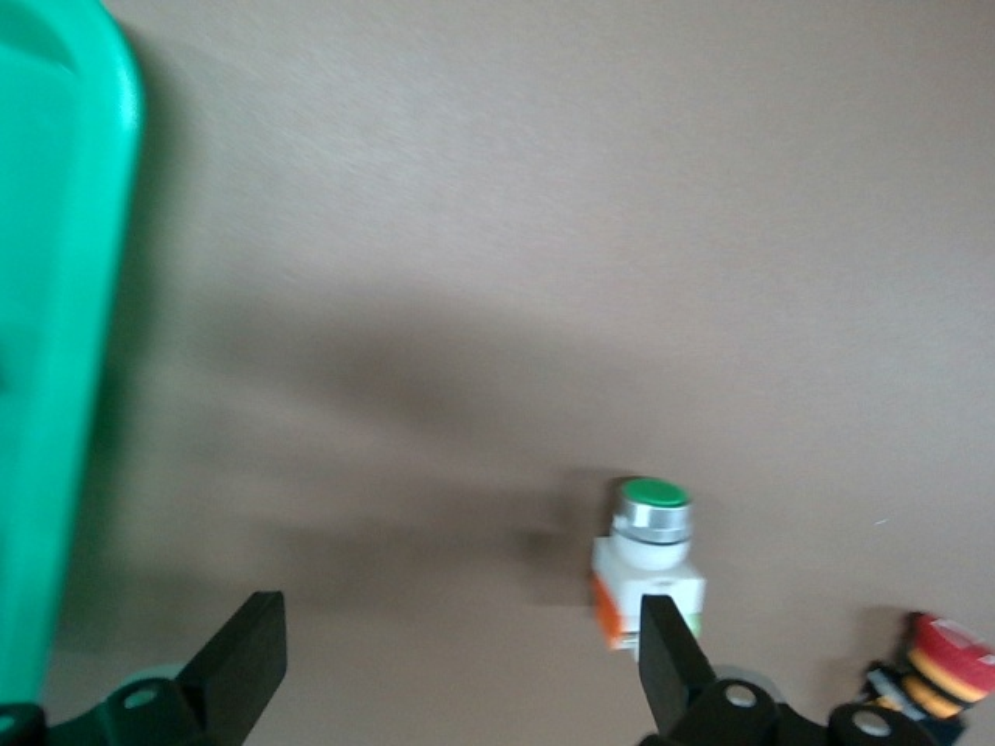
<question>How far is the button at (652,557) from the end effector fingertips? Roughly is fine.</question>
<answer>approx. 4 inches</answer>
